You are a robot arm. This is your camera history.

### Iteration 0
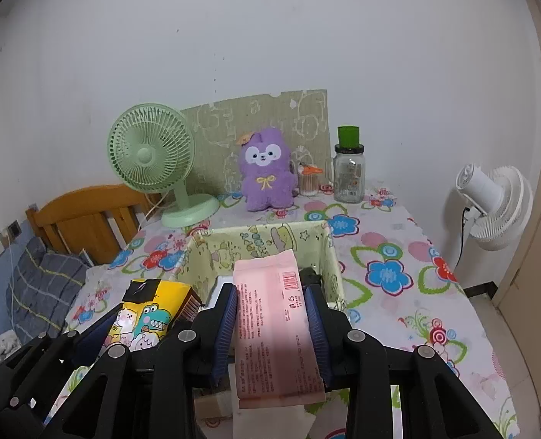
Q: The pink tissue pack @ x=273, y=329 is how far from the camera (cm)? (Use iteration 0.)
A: 10.3 cm.
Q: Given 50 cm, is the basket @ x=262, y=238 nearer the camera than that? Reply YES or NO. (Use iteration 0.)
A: YES.

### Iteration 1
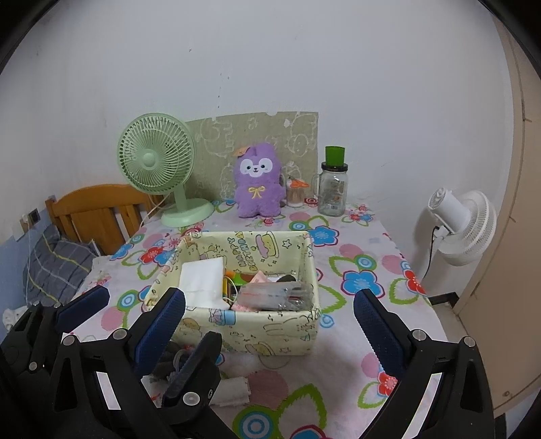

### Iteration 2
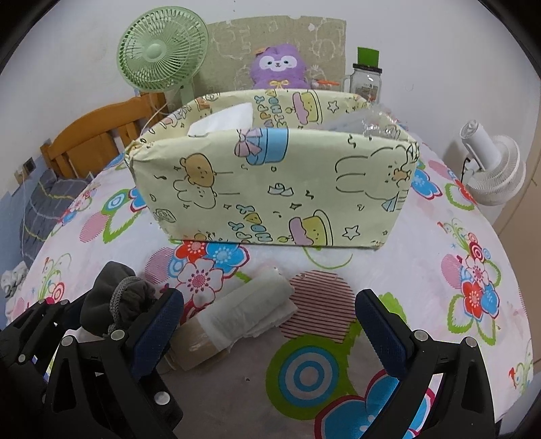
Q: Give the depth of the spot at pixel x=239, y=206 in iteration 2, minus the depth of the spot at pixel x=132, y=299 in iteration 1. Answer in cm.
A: -18.3 cm.

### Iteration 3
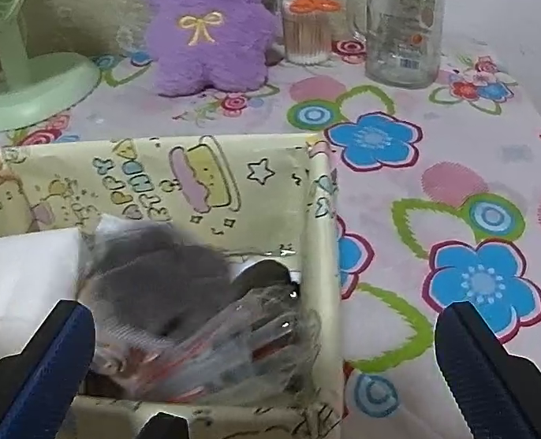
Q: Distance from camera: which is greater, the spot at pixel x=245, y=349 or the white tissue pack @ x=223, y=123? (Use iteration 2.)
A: The white tissue pack @ x=223, y=123.
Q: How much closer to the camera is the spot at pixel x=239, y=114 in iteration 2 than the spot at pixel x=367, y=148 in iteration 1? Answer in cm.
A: 42.6 cm.
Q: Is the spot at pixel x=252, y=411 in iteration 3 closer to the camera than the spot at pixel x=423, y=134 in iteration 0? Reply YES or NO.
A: YES.
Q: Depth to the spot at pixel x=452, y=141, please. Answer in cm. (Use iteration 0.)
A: 58.0 cm.
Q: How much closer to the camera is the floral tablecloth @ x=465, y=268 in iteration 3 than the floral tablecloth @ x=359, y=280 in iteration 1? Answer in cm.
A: 4.8 cm.
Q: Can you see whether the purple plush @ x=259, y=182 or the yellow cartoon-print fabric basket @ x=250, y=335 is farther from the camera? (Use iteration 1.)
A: The purple plush.
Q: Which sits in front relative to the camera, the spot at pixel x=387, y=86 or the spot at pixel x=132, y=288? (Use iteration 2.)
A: The spot at pixel x=132, y=288.
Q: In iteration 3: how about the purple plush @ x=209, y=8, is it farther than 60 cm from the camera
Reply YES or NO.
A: NO.
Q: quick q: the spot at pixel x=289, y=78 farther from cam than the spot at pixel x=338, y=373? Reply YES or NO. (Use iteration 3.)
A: YES.
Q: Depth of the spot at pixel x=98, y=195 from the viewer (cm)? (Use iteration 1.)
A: 67.8 cm.
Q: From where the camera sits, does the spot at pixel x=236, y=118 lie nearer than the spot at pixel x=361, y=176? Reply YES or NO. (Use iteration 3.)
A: NO.
